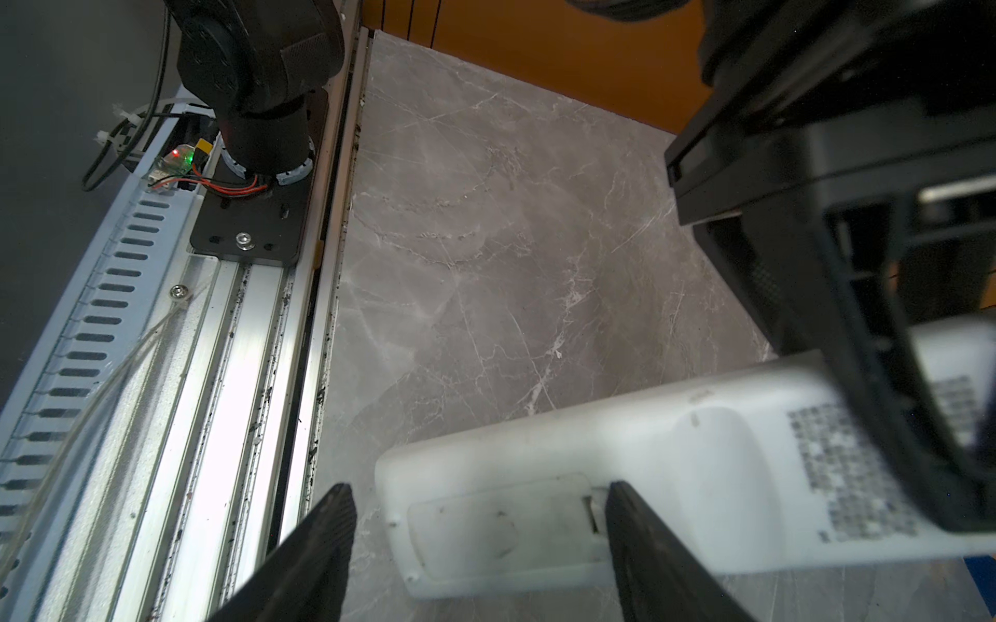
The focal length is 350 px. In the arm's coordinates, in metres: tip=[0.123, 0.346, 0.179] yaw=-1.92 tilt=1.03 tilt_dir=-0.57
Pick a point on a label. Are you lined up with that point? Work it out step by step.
Label: at (851, 473)
Going straight down, the gripper lands at: (468, 501)
Gap right in the image ≈ 0.074 m
Gap up in the image ≈ 0.004 m
Image right, in the arm's axes = (cos(yaw), sin(yaw)) = (cos(-1.92), sin(-1.92)) = (-0.342, -0.940)
Image up, in the arm's axes = (-sin(yaw), cos(yaw)) = (0.940, -0.342)
Move = gap right * image right + gap up * image up = 0.074 * (-0.342, -0.940) + 0.004 * (0.940, -0.342) = (-0.022, -0.071) m
Goal = tip + move = (0.123, 0.346) + (-0.022, -0.071) = (0.101, 0.275) m
Distance to move = sqrt((-0.022)^2 + (-0.071)^2) = 0.074 m
Lined up (within 0.02 m)? 0.074 >= 0.02, so no
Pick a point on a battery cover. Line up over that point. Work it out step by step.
Battery cover: at (501, 522)
Going straight down, the gripper lands at: (468, 501)
Gap right in the image ≈ 0.010 m
Gap up in the image ≈ -0.006 m
Image right, in the arm's axes = (cos(yaw), sin(yaw)) = (cos(-1.92), sin(-1.92)) = (-0.342, -0.940)
Image up, in the arm's axes = (-sin(yaw), cos(yaw)) = (0.940, -0.342)
Move = gap right * image right + gap up * image up = 0.010 * (-0.342, -0.940) + (-0.006) * (0.940, -0.342) = (-0.009, -0.007) m
Goal = tip + move = (0.123, 0.346) + (-0.009, -0.007) = (0.114, 0.339) m
Distance to move = sqrt((-0.009)^2 + (-0.007)^2) = 0.011 m
Lined up before the move (within 0.02 m)? 0.011 < 0.02, so yes
